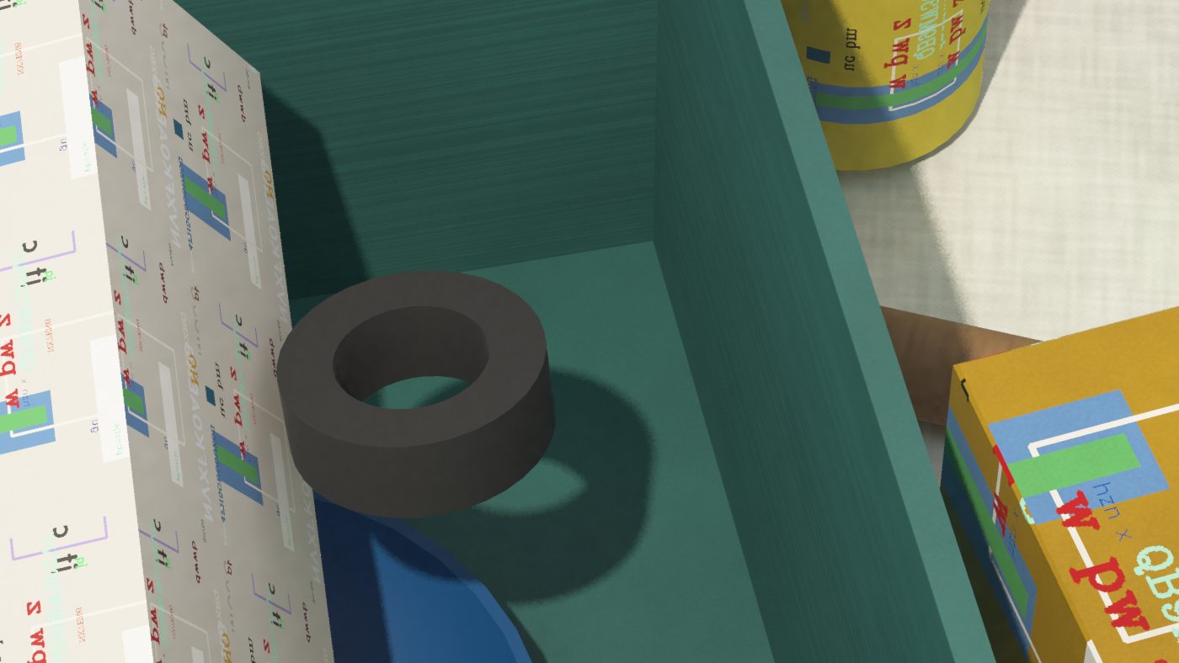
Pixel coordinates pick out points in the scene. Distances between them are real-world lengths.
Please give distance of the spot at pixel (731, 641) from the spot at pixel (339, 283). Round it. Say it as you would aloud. fourteen centimetres
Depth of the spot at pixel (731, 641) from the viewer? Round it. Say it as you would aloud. one hundred two centimetres
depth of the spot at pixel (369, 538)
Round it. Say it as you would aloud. one hundred centimetres
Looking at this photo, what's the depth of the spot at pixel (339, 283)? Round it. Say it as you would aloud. one hundred eight centimetres
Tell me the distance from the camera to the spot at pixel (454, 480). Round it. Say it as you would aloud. eighty-nine centimetres
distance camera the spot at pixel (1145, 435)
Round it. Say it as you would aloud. eighty-seven centimetres
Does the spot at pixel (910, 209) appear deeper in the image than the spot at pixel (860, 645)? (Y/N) Y
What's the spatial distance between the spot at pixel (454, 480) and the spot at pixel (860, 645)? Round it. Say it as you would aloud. nine centimetres
